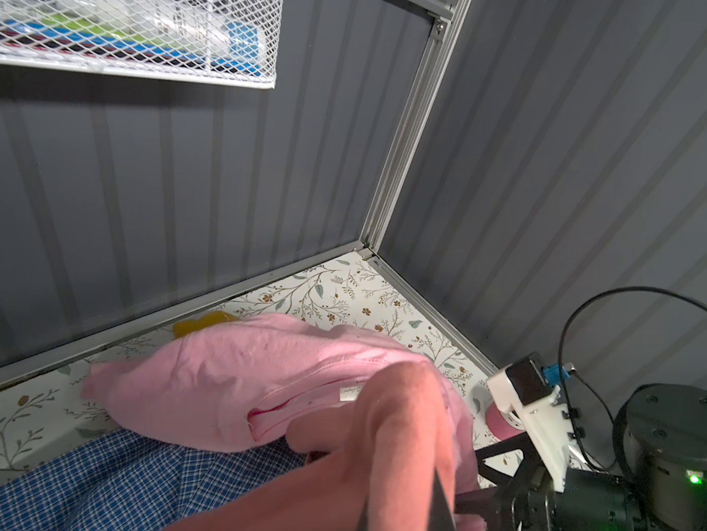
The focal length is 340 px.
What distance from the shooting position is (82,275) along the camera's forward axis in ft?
1.482

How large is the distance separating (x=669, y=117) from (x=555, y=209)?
0.581 feet

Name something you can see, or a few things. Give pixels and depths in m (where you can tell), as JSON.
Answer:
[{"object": "cloth", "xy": [284, 517]}, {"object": "blue checked shirt", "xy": [47, 500], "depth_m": 0.320}]

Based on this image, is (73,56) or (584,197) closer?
(73,56)

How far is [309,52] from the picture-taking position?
0.454m

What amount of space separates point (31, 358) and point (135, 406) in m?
0.173

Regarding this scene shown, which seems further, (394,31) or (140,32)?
(394,31)

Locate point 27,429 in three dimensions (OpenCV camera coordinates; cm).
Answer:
(-32.6, 15.7, 39.4)

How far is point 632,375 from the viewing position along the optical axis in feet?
1.638

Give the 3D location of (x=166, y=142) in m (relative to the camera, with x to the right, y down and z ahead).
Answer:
(-0.202, -0.126, 0.416)

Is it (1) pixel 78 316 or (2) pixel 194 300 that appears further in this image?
(2) pixel 194 300

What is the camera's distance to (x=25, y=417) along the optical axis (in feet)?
1.316

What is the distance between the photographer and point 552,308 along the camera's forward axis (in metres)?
0.567

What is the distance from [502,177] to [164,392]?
562 mm

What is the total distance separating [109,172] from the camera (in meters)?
0.401

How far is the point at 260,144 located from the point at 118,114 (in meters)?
0.159

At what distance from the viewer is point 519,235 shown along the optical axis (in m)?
0.578

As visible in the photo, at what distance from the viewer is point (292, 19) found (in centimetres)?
41.4
